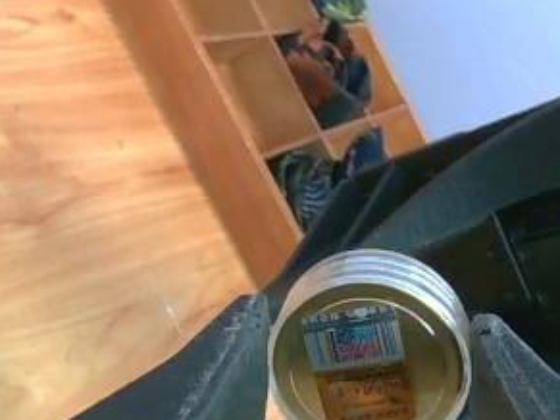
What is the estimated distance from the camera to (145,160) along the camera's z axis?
1.601 feet

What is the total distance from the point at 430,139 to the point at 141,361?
423mm

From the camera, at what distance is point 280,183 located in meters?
0.502

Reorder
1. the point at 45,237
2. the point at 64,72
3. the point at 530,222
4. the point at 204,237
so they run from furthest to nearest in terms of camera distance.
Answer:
the point at 204,237 > the point at 64,72 > the point at 45,237 > the point at 530,222

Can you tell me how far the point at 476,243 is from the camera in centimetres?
24.1

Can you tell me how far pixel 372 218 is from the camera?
0.770ft

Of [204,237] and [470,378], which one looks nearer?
[470,378]

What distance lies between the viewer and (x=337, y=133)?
0.572m

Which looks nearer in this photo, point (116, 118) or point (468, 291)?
point (468, 291)

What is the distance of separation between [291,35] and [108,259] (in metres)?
0.240

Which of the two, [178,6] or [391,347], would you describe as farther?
[178,6]

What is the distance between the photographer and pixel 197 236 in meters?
0.495

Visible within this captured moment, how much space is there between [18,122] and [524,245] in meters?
0.299

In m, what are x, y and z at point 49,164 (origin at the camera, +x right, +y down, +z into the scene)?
(-0.125, -0.024, 0.431)

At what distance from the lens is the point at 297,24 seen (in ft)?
2.060

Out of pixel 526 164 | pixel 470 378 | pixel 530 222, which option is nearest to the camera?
pixel 470 378

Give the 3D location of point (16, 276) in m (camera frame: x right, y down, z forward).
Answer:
(-0.129, 0.033, 0.389)

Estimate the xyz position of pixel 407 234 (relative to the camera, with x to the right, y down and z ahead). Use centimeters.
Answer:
(3.6, 0.7, 21.2)

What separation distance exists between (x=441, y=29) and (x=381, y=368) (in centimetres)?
62.9

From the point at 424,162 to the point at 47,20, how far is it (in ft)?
1.034

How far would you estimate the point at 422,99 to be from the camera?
0.743m

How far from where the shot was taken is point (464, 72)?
0.714 m
